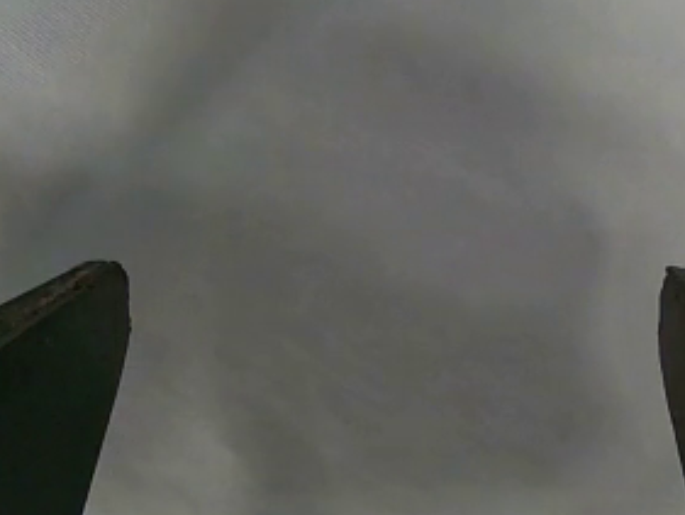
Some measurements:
more distant: the spot at pixel (110, 225) or the spot at pixel (659, 6) ... The spot at pixel (110, 225).
depth reading for the spot at pixel (118, 159) ... 17.8cm.
measured depth of the spot at pixel (683, 152) ... 16.7cm.
the spot at pixel (469, 13) distance to camera ... 16.2cm.
range to the spot at pixel (98, 25) ... 16.9cm.
